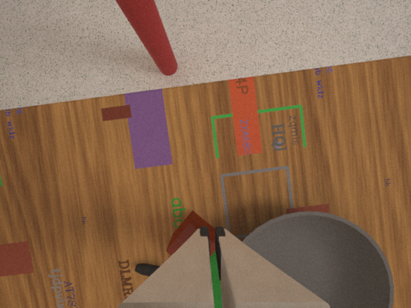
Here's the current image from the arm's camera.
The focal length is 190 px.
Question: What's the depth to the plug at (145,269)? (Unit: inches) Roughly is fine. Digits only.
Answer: 7

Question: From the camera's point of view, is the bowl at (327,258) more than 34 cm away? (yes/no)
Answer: no

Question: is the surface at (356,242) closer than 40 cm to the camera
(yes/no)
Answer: yes

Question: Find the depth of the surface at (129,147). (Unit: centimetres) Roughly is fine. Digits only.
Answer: 18

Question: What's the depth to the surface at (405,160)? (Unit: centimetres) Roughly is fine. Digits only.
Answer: 18

